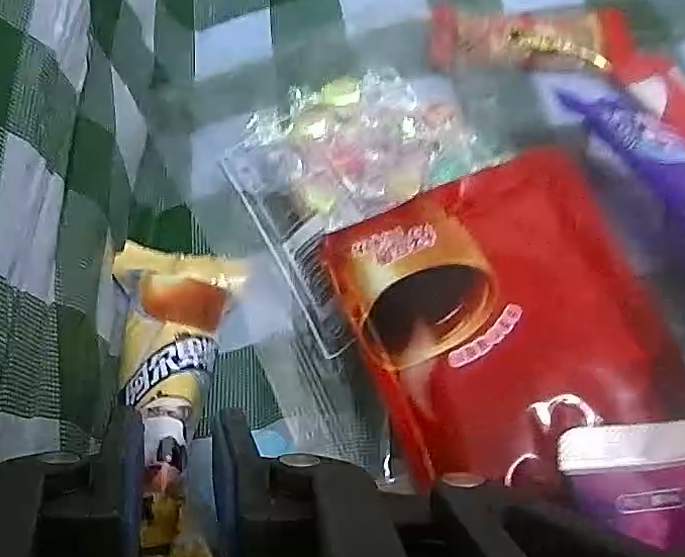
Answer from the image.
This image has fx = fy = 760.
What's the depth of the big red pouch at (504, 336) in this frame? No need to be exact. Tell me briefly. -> Maybe 18 centimeters.
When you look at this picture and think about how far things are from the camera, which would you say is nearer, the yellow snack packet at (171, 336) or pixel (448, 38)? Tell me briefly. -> The yellow snack packet at (171, 336).
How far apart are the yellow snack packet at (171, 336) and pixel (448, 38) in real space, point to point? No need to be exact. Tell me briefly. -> 16 centimeters or so.
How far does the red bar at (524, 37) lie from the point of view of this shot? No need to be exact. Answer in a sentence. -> I'd say 25 centimeters.
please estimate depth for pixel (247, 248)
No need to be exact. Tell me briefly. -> Roughly 23 centimeters from the viewpoint.
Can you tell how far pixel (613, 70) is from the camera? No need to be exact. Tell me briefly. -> Roughly 24 centimeters.
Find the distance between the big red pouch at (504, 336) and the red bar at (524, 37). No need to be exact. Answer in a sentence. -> I'd say 12 centimeters.
